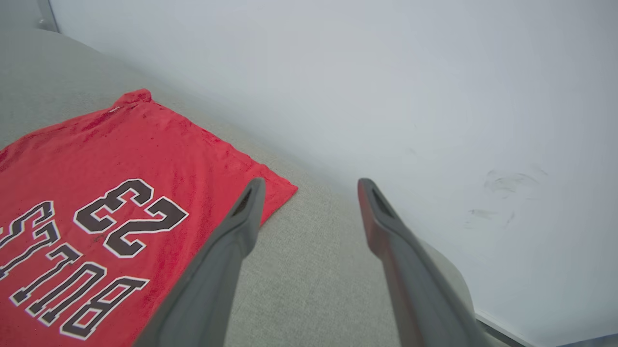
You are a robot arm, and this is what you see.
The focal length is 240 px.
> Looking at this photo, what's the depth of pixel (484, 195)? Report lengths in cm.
48.1cm
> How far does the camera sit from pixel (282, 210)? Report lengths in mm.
354mm
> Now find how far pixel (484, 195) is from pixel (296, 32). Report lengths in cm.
50.8cm
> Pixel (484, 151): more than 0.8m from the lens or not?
No
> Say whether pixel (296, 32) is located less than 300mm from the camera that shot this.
No
